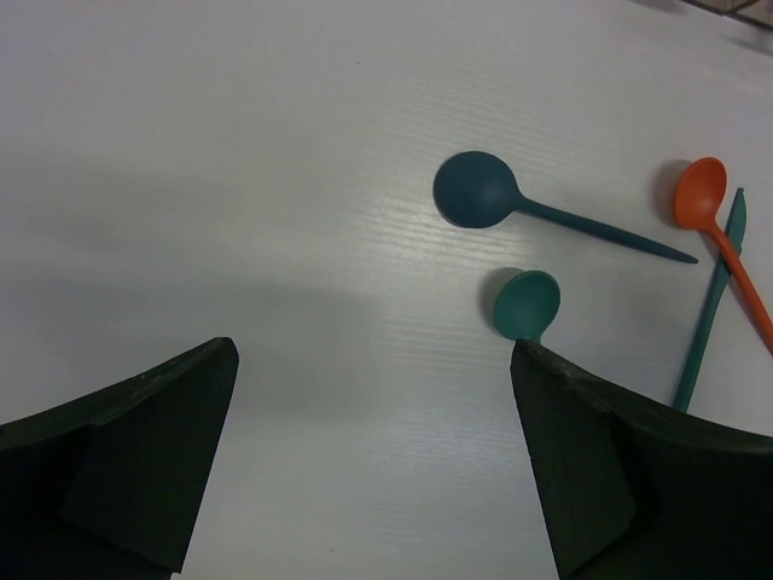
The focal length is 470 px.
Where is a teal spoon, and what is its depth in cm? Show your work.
Pixel: (527, 302)
Opposite edges: (506, 338), (547, 273)
Size in the image = √((547 − 506)² + (338 − 273)²) = 77 px
True size ≈ 4.3 cm
Depth = focal length × true size / size in the image = 470 × 4.3 / 77 = 26.2 cm
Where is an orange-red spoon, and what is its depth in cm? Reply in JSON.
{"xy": [702, 186], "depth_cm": 27.7}
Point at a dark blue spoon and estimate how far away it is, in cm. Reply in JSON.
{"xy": [476, 186], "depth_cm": 25.7}
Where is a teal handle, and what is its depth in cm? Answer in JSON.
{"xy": [594, 228], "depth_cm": 27.8}
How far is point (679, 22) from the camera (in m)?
0.274
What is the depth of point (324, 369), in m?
0.260
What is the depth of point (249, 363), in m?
0.252
